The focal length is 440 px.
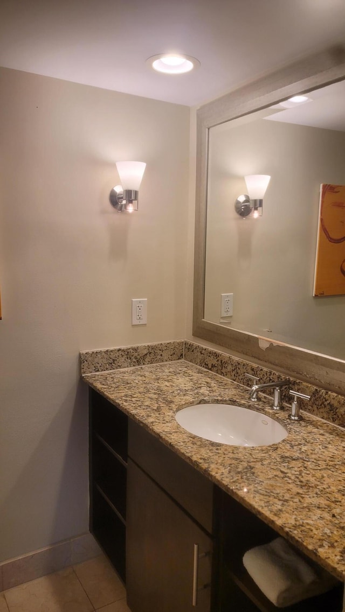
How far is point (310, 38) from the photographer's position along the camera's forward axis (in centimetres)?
139

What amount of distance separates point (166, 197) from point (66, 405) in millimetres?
1071

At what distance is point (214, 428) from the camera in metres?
1.68

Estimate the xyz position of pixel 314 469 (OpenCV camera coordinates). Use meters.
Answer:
(0.38, 0.44, 1.18)

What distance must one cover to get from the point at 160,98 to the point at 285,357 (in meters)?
1.27

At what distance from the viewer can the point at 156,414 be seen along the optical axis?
5.02 feet

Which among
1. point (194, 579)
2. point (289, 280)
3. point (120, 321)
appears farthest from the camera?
point (120, 321)

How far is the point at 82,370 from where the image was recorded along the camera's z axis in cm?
198

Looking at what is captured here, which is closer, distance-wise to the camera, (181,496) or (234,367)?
(181,496)

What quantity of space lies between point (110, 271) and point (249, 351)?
0.71 metres

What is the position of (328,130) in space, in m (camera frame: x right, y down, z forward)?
(0.52, -0.59, 1.49)

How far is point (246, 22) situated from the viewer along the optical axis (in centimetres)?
130

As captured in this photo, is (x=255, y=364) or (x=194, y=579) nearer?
(x=194, y=579)

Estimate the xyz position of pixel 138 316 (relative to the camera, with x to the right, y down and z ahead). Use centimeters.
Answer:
(-16, 5, 211)

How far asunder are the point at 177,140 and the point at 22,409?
4.65 ft

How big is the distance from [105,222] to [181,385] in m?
0.79

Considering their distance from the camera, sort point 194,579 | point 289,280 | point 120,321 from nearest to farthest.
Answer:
point 194,579 → point 289,280 → point 120,321

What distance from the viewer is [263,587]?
1097mm

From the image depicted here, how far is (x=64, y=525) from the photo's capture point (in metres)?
2.06

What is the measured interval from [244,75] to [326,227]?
69cm

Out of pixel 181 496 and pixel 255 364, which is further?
pixel 255 364

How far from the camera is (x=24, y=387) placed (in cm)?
188

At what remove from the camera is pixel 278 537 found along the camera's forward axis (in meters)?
1.19
